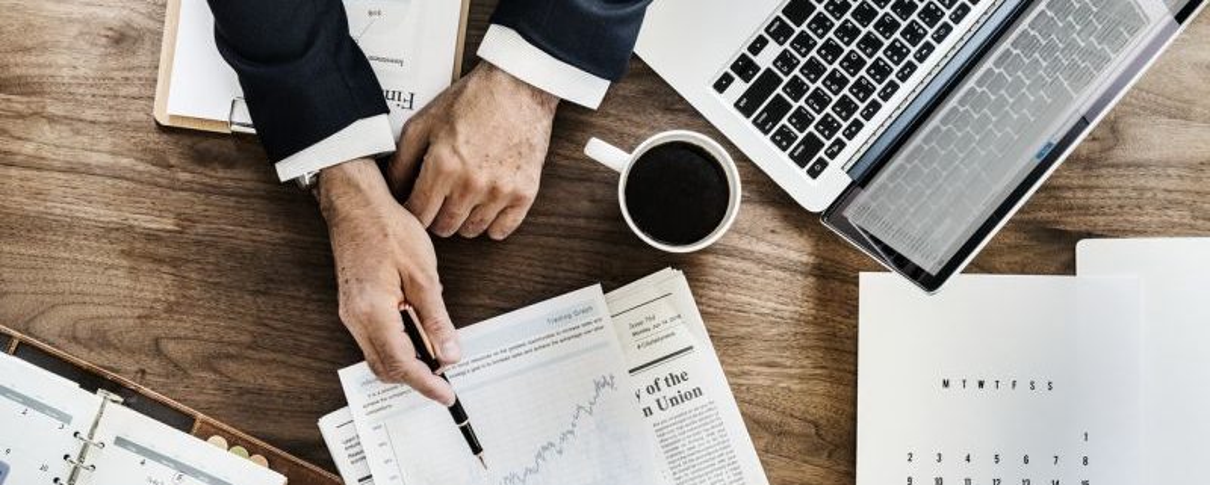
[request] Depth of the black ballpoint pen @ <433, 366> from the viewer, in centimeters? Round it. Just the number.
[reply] 122
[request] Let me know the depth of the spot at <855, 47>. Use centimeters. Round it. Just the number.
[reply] 123
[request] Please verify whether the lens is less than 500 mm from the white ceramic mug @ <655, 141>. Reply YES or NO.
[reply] NO
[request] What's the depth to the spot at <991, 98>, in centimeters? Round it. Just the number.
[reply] 120
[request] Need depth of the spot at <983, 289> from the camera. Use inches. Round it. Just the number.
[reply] 49
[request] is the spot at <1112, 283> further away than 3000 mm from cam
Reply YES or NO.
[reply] NO
